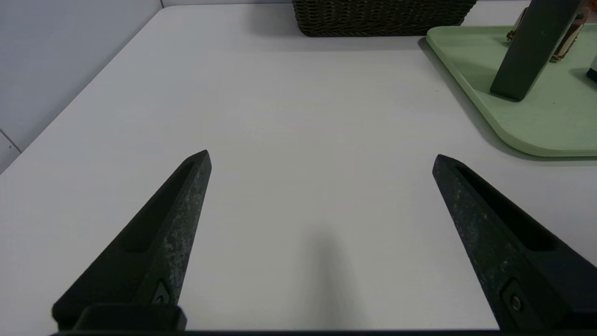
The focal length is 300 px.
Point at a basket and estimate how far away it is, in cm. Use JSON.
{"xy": [328, 17], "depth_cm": 41.0}
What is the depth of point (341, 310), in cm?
16.7
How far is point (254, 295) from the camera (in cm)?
17.4
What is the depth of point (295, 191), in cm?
23.0
